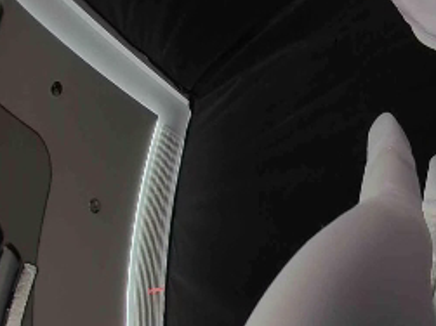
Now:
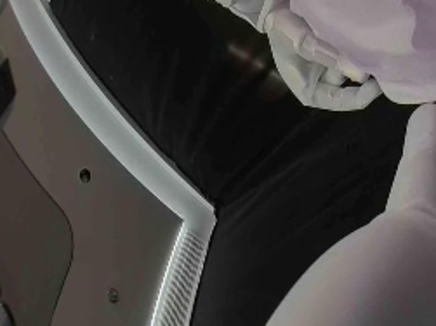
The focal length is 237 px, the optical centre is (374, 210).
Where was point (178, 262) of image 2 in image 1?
[155, 159]
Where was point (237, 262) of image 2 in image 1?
[217, 153]
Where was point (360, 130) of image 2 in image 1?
[347, 27]
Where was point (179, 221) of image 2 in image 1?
[154, 117]
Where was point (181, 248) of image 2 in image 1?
[157, 147]
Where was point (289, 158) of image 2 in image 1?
[270, 48]
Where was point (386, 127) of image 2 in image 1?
[374, 27]
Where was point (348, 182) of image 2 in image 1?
[333, 76]
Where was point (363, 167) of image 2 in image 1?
[349, 63]
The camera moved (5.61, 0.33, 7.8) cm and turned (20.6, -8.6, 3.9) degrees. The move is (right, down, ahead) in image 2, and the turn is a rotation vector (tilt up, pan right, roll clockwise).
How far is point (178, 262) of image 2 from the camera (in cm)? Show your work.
In image 1: (155, 159)
Lens distortion: too large to triangulate
Depth by eye ≈ 106.8 cm
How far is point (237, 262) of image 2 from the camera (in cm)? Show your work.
In image 1: (217, 153)
Lens distortion: too large to triangulate
Depth by eye ≈ 99.7 cm
